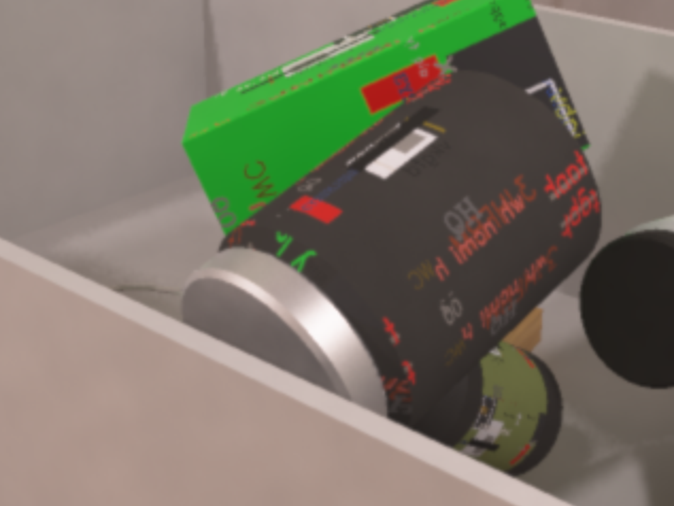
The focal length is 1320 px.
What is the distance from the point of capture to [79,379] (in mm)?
419

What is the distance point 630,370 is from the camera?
506 mm

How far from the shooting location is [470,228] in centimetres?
39.4

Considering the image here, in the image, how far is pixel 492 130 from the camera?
0.412m

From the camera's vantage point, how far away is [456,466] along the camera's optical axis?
1.050ft

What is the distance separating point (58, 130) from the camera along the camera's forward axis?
33.70 inches

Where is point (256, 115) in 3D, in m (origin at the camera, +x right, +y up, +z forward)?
(-0.031, 0.052, 0.501)

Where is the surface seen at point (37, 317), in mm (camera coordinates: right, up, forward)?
(-96, -21, 426)

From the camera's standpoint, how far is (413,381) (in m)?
0.382

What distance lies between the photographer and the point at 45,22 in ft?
2.703

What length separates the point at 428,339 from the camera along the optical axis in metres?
0.383
